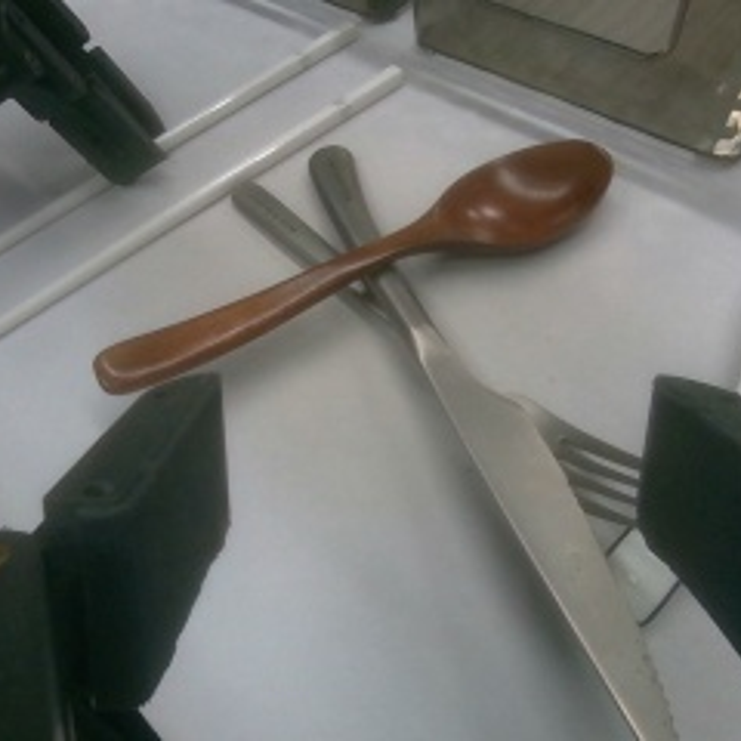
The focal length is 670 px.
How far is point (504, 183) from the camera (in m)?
0.225
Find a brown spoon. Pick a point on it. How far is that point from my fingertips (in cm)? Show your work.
Where the fingertips would meet: pixel (425, 410), depth ≈ 11.2 cm
Brown spoon: pixel (510, 208), depth ≈ 22.1 cm
Ahead = object depth − fingertip depth = 22.1 − 11.2 = 10.9 cm
Right of the fingertips ≈ 3.7 cm
Down from the fingertips ≈ -6.0 cm
Distance = √(ahead² + right² + down²) = √(10.9² + 3.7² + (-6.0)²) = 13.0 cm
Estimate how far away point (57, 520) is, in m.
0.067
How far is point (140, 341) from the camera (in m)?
0.194
